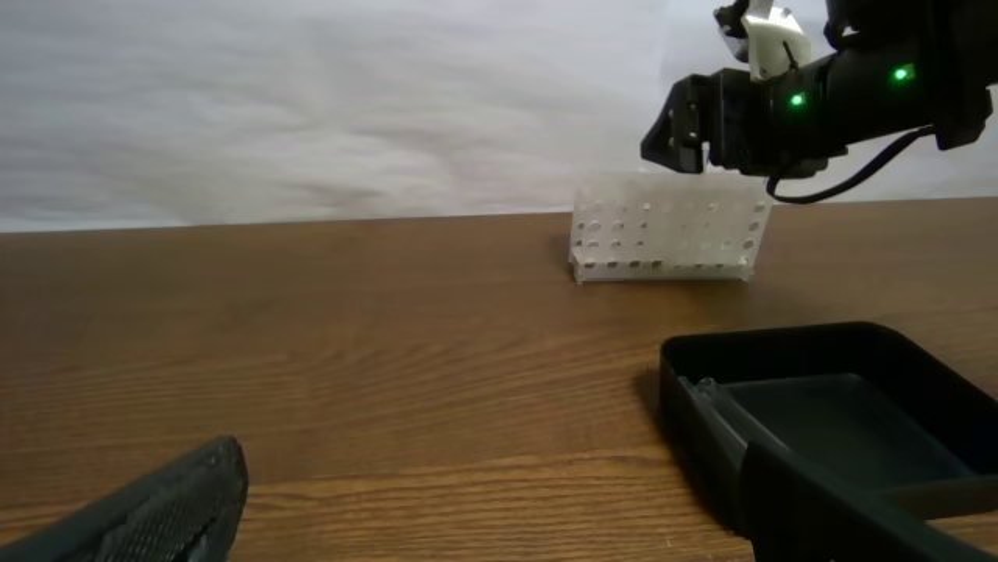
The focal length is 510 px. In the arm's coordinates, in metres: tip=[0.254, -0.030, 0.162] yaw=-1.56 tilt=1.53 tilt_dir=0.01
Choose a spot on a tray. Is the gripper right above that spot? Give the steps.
Tray: at (827, 422)
Spot straight below the gripper: below the image
Gap right in the image: about 0.222 m
Gap up in the image: about 0.198 m
Image right, in the arm's axes = (cos(yaw), sin(yaw)) = (cos(-1.56), sin(-1.56)) = (0.011, -1.000)
Image up, in the arm's axes = (-sin(yaw), cos(yaw)) = (1.000, 0.011)
Move = gap right * image right + gap up * image up = 0.222 * (0.011, -1.000) + 0.198 * (1.000, 0.011) = (0.200, -0.220) m
Goal = tip + move = (0.254, -0.030) + (0.200, -0.220) = (0.454, -0.250) m
Distance to move = sqrt(0.200^2 + (-0.220)^2) = 0.297 m
Lined up (within 0.02 m)? 0.297 >= 0.02, so no
